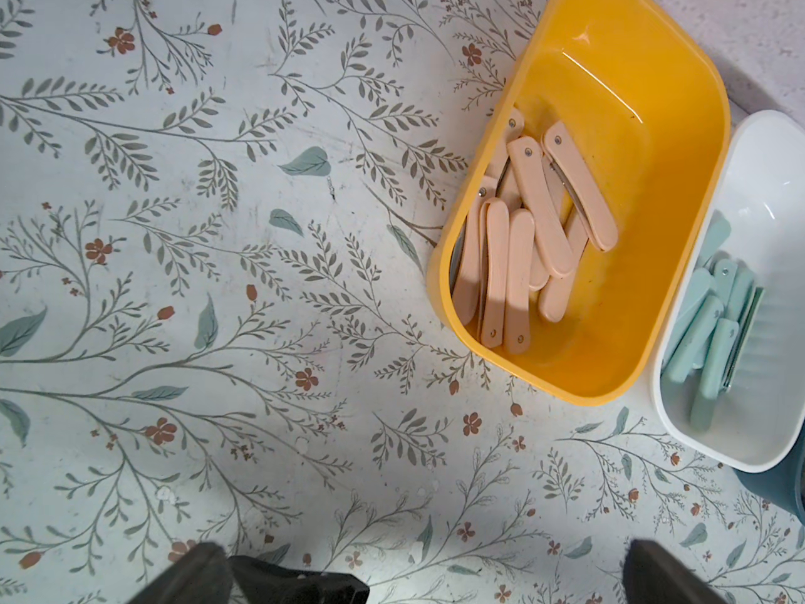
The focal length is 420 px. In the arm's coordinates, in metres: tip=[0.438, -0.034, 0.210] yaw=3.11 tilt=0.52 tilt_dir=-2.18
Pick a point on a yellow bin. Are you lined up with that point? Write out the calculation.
Yellow bin: pixel (645, 103)
Going straight down, the gripper lands at: (349, 392)
Gap right in the picture: about 0.232 m
Gap up in the picture: about 0.205 m
Picture right, in the arm's axes = (cos(yaw), sin(yaw)) = (cos(3.11), sin(3.11)) = (-1.000, 0.032)
Picture up, in the arm's axes = (-sin(yaw), cos(yaw)) = (-0.032, -1.000)
Move = gap right * picture right + gap up * picture up = 0.232 * (-1.000, 0.032) + 0.205 * (-0.032, -1.000) = (-0.239, -0.198) m
New position = tip + move = (0.438, -0.034) + (-0.239, -0.198) = (0.199, -0.232) m
Length of the move = sqrt((-0.239)^2 + (-0.198)^2) = 0.310 m
Lined up (within 0.02 m)? 0.310 >= 0.02, so no
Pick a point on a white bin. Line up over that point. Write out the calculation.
White bin: pixel (797, 170)
Going straight down, the gripper lands at: (349, 392)
Gap right in the picture: about 0.366 m
Gap up in the picture: about 0.161 m
Picture right, in the arm's axes = (cos(yaw), sin(yaw)) = (cos(3.11), sin(3.11)) = (-1.000, 0.032)
Picture up, in the arm's axes = (-sin(yaw), cos(yaw)) = (-0.032, -1.000)
Move = gap right * picture right + gap up * picture up = 0.366 * (-1.000, 0.032) + 0.161 * (-0.032, -1.000) = (-0.371, -0.149) m
New position = tip + move = (0.438, -0.034) + (-0.371, -0.149) = (0.067, -0.183) m
Length of the move = sqrt((-0.371)^2 + (-0.149)^2) = 0.400 m
Lined up to begin with (within 0.02 m)? 0.400 >= 0.02, so no
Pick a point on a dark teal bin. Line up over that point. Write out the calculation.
Dark teal bin: pixel (777, 495)
Going straight down, the gripper lands at: (349, 392)
Gap right in the picture: about 0.359 m
Gap up in the picture: about -0.099 m
Picture right, in the arm's axes = (cos(yaw), sin(yaw)) = (cos(3.11), sin(3.11)) = (-1.000, 0.032)
Picture up, in the arm's axes = (-sin(yaw), cos(yaw)) = (-0.032, -1.000)
Move = gap right * picture right + gap up * picture up = 0.359 * (-1.000, 0.032) + (-0.099) * (-0.032, -1.000) = (-0.356, 0.110) m
New position = tip + move = (0.438, -0.034) + (-0.356, 0.110) = (0.082, 0.076) m
Length of the move = sqrt((-0.356)^2 + 0.110^2) = 0.373 m
Lined up to begin with (within 0.02 m)? 0.373 >= 0.02, so no
